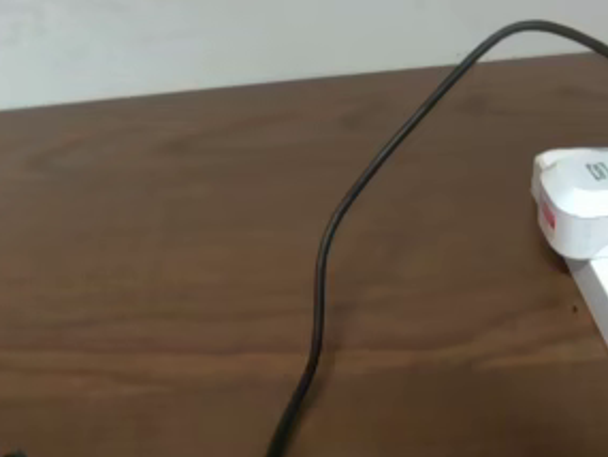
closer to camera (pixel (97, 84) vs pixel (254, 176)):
pixel (254, 176)
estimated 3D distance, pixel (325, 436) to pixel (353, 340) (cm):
5.8
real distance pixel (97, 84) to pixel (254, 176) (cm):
21.9
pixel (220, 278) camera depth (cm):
38.7
